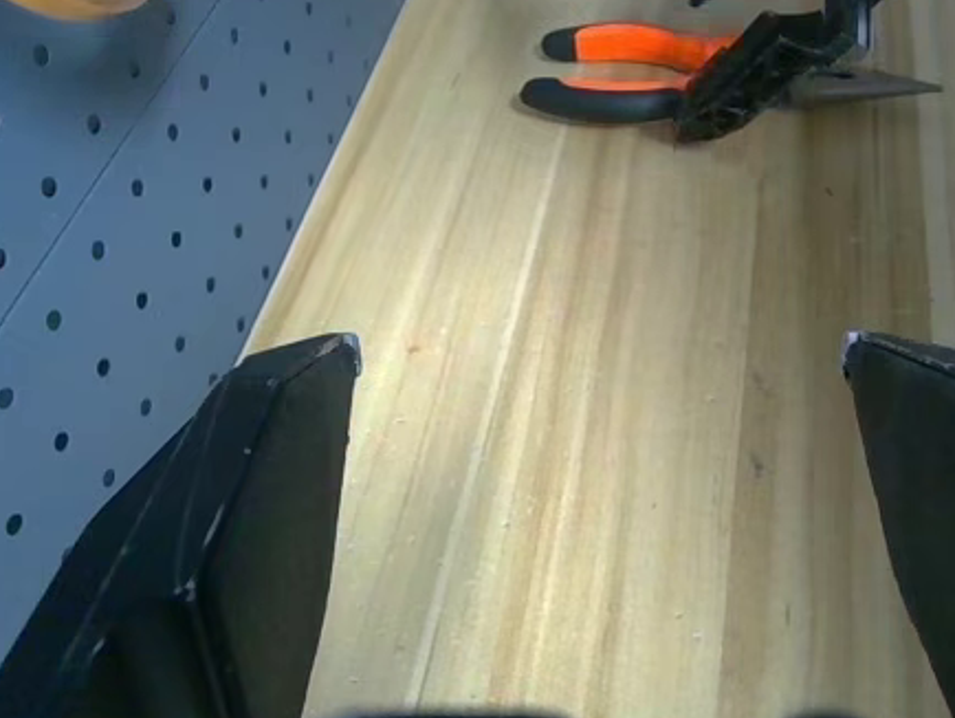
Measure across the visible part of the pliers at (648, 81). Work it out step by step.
Real span ~ 13.6 cm
Edges: (521, 89), (862, 69)
Span in the image = sqrt((862 - 521)**2 + (89 - 69)**2) = 342 px
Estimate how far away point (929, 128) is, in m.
0.329
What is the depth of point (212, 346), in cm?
31.2
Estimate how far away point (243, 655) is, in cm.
6.8
